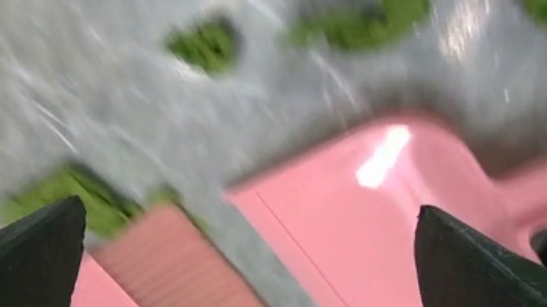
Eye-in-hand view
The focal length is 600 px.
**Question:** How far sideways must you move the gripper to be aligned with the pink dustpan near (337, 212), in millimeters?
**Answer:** Right 40 mm

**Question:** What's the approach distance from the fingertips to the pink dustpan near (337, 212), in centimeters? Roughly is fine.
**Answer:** Roughly 10 cm

